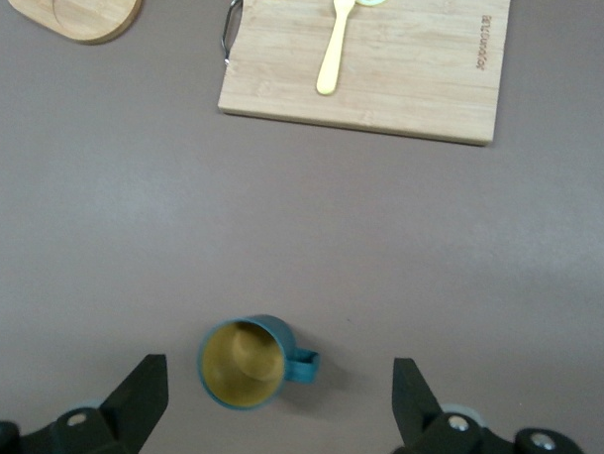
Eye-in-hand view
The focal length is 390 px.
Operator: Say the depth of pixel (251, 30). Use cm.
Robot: 49.3
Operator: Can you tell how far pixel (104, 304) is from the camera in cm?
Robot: 47.5
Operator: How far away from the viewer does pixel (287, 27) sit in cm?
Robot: 48.7
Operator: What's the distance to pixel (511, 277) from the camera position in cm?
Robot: 42.1
